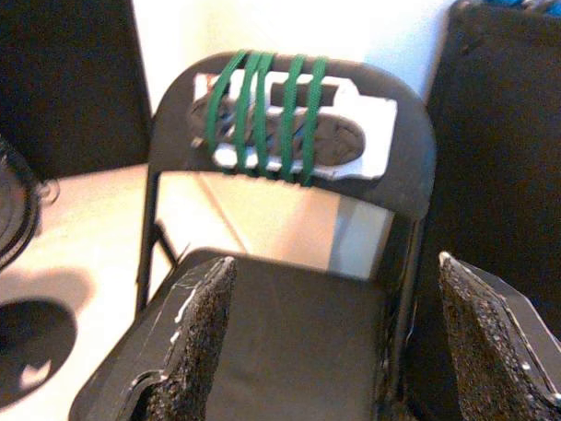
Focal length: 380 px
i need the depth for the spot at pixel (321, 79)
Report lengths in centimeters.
~53.1cm.
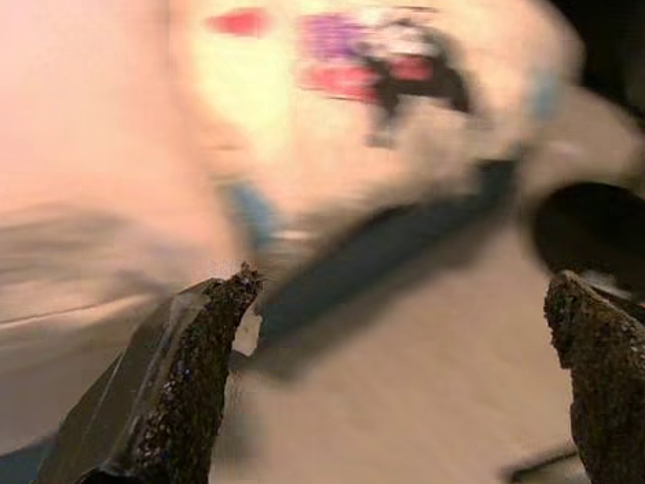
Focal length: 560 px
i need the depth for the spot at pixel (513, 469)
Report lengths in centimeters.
~83.8cm.
